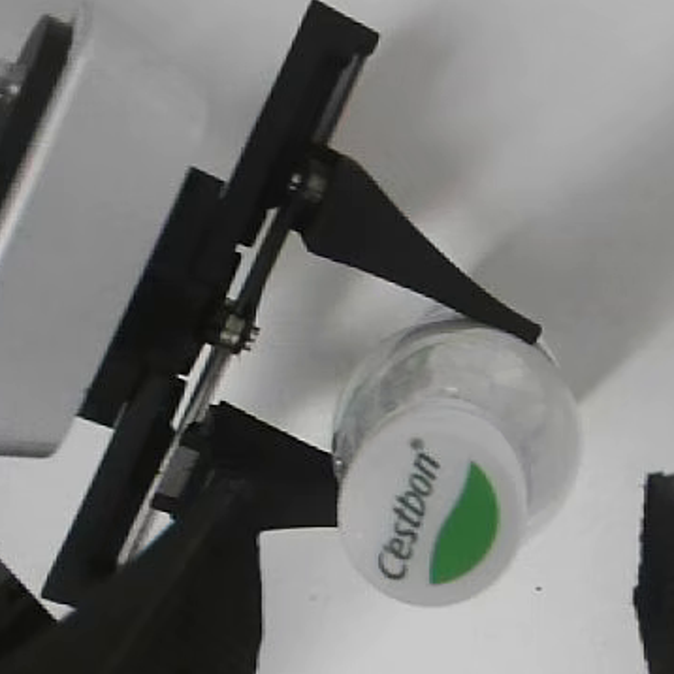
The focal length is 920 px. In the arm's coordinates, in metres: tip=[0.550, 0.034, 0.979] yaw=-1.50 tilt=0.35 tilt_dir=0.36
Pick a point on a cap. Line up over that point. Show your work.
Cap: pixel (432, 511)
Going straight down, the gripper lands at: (466, 493)
Offset right in the picture ≈ -0.006 m
Offset up in the picture ≈ -0.004 m
Picture right, in the arm's axes = (cos(yaw), sin(yaw)) = (cos(-1.50), sin(-1.50)) = (0.071, -0.997)
Picture up, in the arm's axes = (-sin(yaw), cos(yaw)) = (0.997, 0.071)
Move = offset right · picture right + offset up · picture up = -0.006 · (0.071, -0.997) + (-0.004) · (0.997, 0.071) = (-0.004, 0.006) m
New position = tip + move = (0.550, 0.034) + (-0.004, 0.006) = (0.546, 0.040) m
Length of the move = √((-0.004)² + 0.006²) = 0.007 m
Lined up already (within 0.02 m)? 0.007 < 0.02, so yes
